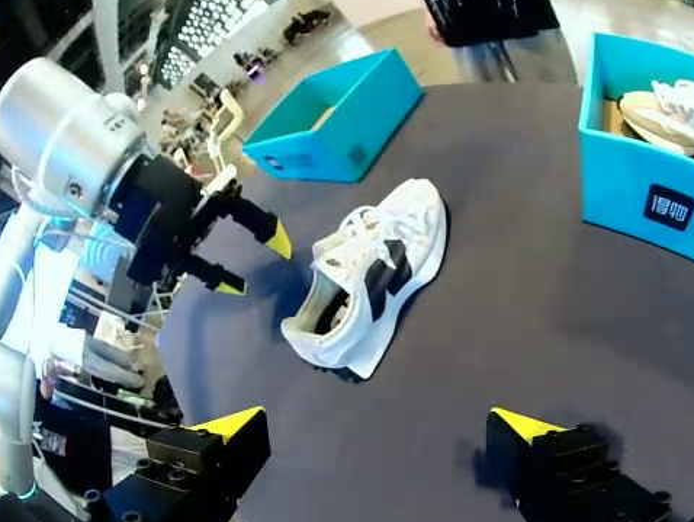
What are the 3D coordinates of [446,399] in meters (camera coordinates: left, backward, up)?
(-0.108, -0.296, -0.150)

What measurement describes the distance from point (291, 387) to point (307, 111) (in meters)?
0.769

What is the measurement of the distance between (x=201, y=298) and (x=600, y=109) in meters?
0.957

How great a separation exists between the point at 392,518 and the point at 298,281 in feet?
1.344

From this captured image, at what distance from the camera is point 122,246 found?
2.604m

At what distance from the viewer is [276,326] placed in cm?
52.5

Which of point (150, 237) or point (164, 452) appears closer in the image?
point (164, 452)

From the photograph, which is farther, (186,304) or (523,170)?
(186,304)

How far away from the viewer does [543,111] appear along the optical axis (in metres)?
0.411

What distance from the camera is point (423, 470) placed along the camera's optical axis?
0.876 ft

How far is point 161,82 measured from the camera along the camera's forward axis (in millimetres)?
5471

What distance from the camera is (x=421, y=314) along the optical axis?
1.210 ft

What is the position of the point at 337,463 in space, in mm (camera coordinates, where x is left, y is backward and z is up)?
(18, -329, -256)

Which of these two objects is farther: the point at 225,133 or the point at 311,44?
the point at 311,44

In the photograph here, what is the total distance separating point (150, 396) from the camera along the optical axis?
2.709 meters

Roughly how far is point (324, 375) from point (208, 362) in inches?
14.20

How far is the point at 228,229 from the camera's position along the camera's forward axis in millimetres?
885

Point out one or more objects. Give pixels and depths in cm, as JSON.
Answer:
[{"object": "shoe", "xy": [373, 272], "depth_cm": 34.1}]
